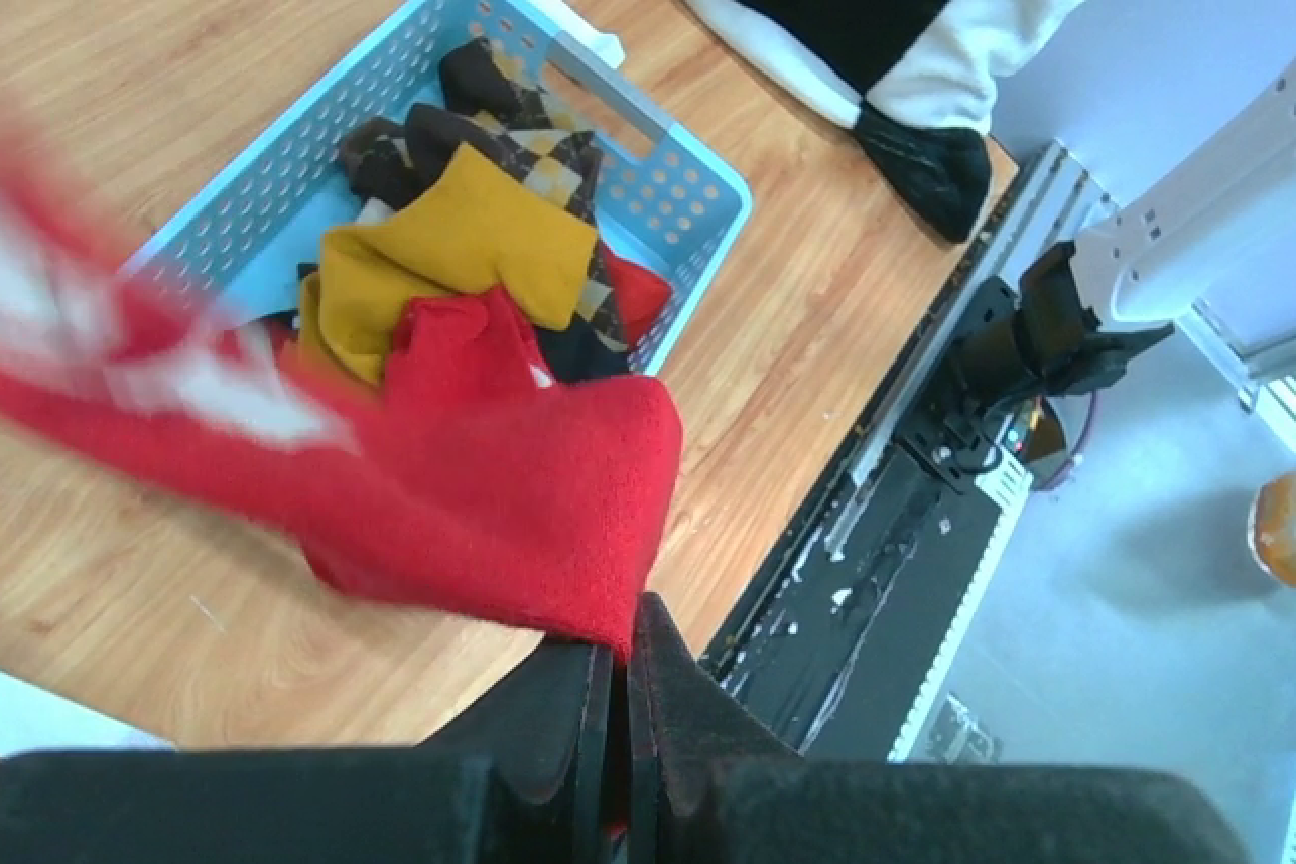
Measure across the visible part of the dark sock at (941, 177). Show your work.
True size: about 10.6 cm
Endpoints: (860, 146), (986, 195)
Size in the image = sqrt((986 - 860)^2 + (195 - 146)^2) = 135 px
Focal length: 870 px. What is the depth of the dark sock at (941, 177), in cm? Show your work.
Depth = focal length * true size / size in the image = 870 * 10.6 / 135 = 68.3 cm
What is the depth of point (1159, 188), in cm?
46.0
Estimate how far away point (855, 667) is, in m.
0.543
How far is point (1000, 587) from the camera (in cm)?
61.5
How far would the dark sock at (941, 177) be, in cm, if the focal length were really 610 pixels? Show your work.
Depth = focal length * true size / size in the image = 610 * 10.6 / 135 = 47.9 cm
